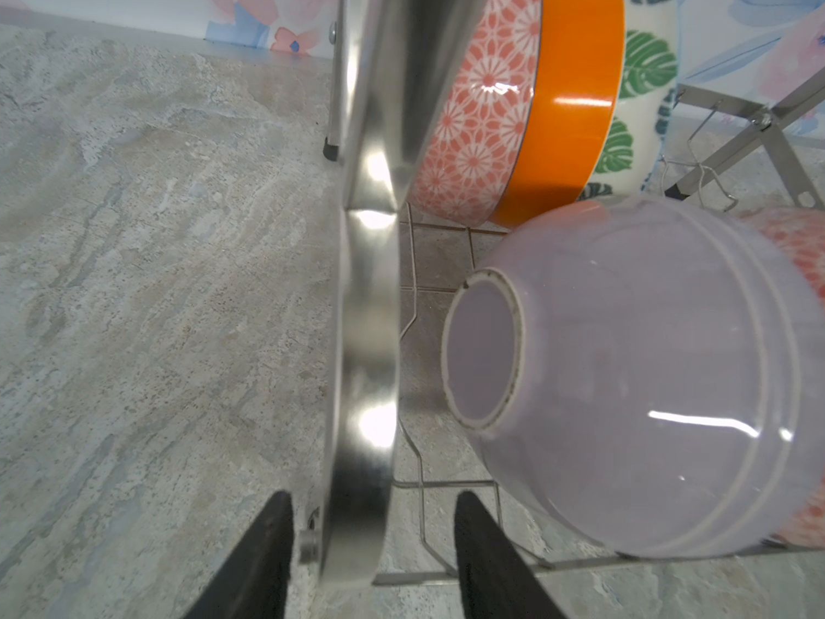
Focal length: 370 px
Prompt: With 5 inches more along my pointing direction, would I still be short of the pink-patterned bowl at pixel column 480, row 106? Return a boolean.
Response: False

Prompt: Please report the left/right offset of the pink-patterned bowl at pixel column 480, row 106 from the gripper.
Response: 1.5 inches right.

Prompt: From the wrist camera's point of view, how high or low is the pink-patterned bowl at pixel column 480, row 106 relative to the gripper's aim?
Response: 3.4 inches up.

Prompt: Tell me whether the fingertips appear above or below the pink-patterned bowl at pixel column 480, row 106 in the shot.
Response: Below.

